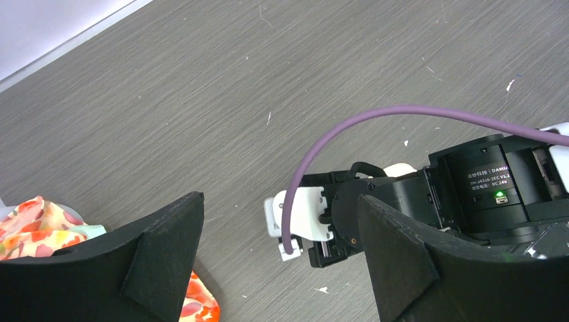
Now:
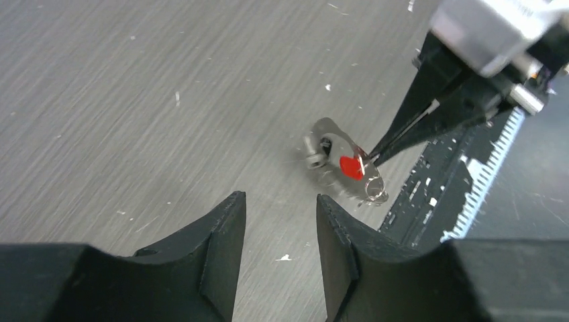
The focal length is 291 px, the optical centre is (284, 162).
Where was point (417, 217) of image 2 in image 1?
hidden
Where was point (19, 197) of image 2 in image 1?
[123, 164]
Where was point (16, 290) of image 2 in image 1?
on the gripper
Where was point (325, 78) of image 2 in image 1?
[405, 133]
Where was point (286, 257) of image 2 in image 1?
[325, 289]
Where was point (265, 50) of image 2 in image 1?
[356, 95]
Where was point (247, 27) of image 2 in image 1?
[346, 70]
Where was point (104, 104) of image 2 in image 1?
[208, 107]
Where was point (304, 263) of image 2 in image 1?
[339, 301]
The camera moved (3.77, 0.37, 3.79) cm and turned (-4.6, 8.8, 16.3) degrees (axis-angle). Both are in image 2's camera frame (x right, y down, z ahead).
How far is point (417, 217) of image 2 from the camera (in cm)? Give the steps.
Same point in image 1: hidden, so can't triangulate
Depth by eye ≈ 46.1 cm
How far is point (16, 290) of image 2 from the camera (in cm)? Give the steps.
Same point in image 1: it moves with the camera, so can't triangulate
Depth by eye ≈ 3.1 cm
